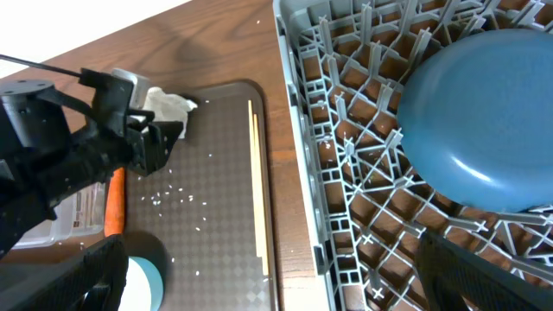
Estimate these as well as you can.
<question>What's the as-the-crow-flies distance from point (x=438, y=135) to point (x=49, y=83), in cm? Roughly is fine.</question>
<answer>39 cm</answer>
<question>Depth of point (x=198, y=274) from the viewer, in cm? Roughly is fine.</question>
<answer>43 cm</answer>
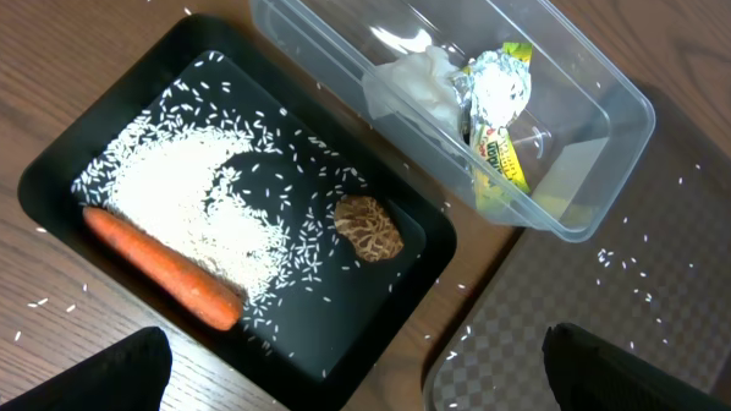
<question>What's the as-the-crow-flies distance from point (x=473, y=300) to point (x=654, y=91), in cm? Roughly is fine.</question>
<answer>30 cm</answer>
<question>Depth of point (x=473, y=300) from the viewer, in cm? Roughly is fine.</question>
<answer>37 cm</answer>
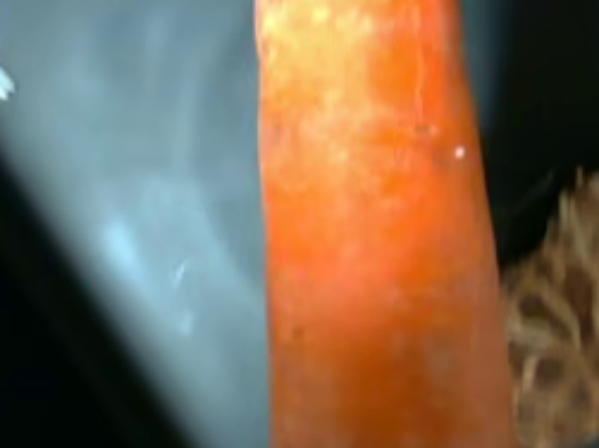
<question>What's the as-the-crow-flies distance from point (x=323, y=318) to point (x=115, y=63), in cm? Roughly is fine.</question>
<answer>10 cm</answer>
<question>Depth of point (x=170, y=44) from the viewer, in cm? Roughly is fine.</question>
<answer>16 cm</answer>
